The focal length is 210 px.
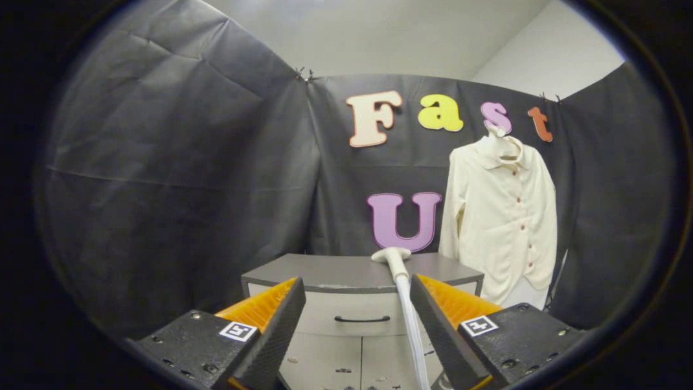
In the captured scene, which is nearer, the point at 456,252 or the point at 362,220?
the point at 456,252

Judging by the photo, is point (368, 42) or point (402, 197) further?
point (368, 42)

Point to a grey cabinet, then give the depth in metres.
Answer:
(329,271), 0.484 metres

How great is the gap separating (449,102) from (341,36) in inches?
59.00

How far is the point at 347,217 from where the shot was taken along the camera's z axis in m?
0.89

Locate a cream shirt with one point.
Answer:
(500, 220)

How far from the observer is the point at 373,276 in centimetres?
43.4

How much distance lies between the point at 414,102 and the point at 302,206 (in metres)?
0.77

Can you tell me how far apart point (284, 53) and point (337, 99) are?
145.9 cm

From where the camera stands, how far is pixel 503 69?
1.46 meters

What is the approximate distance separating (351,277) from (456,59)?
2783 millimetres

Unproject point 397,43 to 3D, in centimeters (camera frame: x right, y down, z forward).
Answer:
(49.9, -180.8, 160.2)

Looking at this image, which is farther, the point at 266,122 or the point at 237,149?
the point at 266,122

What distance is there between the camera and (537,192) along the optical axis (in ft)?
1.62

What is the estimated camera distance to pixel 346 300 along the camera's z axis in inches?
14.36

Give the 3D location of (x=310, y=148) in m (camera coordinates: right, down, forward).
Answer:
(-0.152, -0.224, 0.859)

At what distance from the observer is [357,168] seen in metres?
0.89

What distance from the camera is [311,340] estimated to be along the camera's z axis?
0.35 metres

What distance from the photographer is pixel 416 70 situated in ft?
6.67
